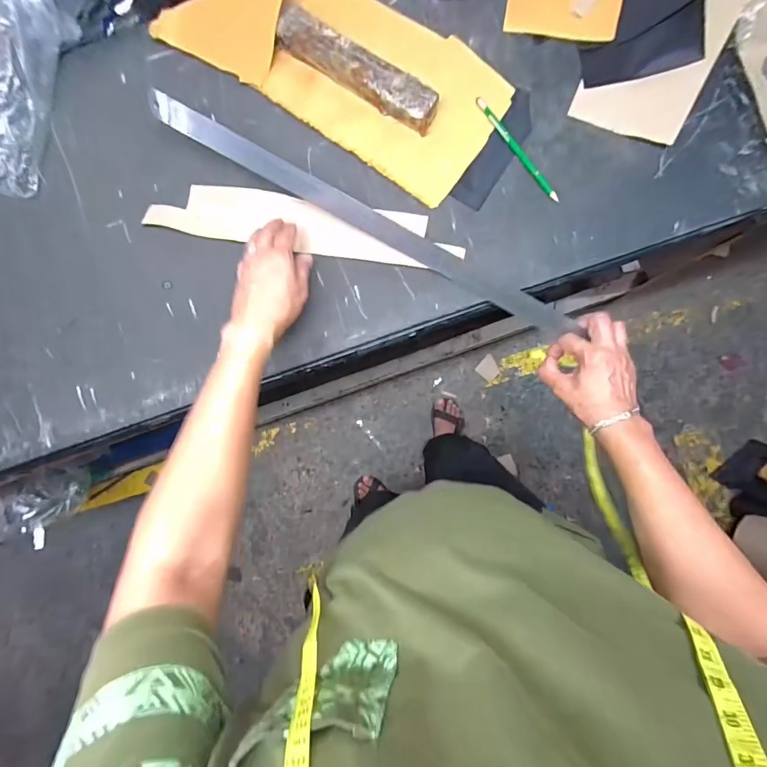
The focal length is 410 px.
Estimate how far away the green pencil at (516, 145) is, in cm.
51.1
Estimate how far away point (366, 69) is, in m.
0.50
